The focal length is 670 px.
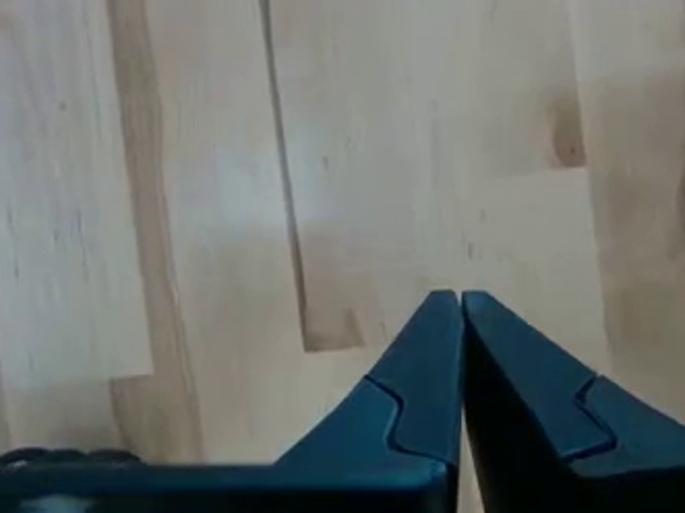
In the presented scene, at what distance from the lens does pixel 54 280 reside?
0.199 m

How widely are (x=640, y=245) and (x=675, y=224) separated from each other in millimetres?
12

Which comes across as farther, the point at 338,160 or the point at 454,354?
the point at 338,160

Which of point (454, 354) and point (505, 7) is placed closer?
point (454, 354)

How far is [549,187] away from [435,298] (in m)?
0.099

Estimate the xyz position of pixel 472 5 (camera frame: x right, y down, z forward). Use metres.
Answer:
(0.037, -0.071, 0.184)

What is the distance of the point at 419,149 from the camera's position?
18.8cm

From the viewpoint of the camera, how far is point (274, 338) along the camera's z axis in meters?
0.195

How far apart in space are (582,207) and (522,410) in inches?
5.09

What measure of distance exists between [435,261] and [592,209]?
47 millimetres

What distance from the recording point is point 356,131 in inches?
7.44

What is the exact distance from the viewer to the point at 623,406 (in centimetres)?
6.6

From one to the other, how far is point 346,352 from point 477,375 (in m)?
0.107

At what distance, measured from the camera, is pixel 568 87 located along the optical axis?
0.602 ft

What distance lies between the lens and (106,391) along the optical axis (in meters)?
0.200

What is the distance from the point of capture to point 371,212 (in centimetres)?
19.0

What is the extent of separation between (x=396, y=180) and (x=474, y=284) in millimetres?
37

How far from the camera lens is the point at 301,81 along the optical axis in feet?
0.620

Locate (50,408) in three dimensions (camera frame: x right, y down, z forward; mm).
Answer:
(-82, 43, 201)

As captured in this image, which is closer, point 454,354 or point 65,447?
point 454,354

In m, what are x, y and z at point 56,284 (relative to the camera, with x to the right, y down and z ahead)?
(-0.080, 0.008, 0.199)
